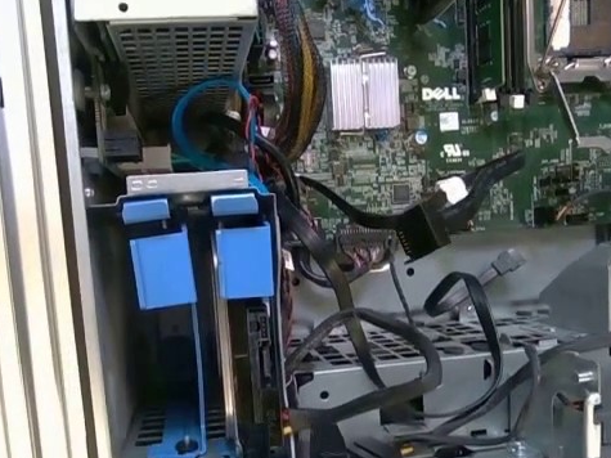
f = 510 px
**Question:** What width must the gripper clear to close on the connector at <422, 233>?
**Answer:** 0.5 in.

